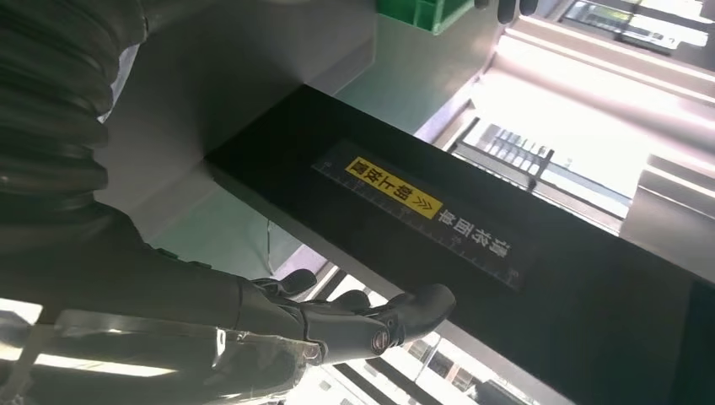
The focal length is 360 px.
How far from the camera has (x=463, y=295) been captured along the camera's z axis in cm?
26.3

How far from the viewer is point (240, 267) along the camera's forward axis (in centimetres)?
60.4
